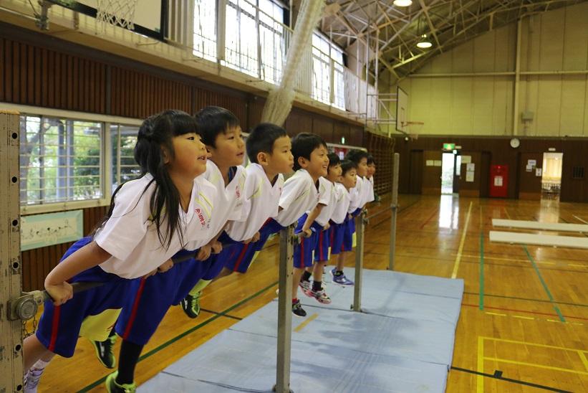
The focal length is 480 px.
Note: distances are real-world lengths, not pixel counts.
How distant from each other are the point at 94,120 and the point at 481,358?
4362 mm

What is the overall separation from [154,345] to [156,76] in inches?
138

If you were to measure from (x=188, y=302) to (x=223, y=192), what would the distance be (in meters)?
0.87

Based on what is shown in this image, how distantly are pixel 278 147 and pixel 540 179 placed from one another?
19824 mm

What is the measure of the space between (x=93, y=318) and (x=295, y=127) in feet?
28.6

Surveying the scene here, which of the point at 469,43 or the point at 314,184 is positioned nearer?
the point at 314,184

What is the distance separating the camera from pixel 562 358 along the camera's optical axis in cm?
378

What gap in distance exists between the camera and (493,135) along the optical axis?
20.4 meters

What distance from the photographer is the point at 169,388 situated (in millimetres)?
2980

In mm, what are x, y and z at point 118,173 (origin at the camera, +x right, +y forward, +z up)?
(-2026, 5570, 260)

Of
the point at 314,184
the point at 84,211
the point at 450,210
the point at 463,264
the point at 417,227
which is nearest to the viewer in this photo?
the point at 314,184

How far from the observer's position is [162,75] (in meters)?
6.08

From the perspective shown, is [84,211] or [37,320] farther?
[84,211]

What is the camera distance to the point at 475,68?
2041 cm

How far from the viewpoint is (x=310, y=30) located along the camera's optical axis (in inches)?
250

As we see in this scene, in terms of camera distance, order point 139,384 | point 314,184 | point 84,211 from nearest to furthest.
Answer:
point 139,384
point 314,184
point 84,211

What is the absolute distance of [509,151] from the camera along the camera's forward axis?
798 inches

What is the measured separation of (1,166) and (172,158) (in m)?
0.75

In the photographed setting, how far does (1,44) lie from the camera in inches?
164

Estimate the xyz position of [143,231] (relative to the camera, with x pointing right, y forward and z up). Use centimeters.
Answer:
(-55, 175, -13)

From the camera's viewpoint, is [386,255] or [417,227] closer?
[386,255]

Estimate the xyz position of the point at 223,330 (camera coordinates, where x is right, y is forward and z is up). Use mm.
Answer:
(-596, 4059, -1130)

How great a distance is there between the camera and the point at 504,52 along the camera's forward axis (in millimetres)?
19969
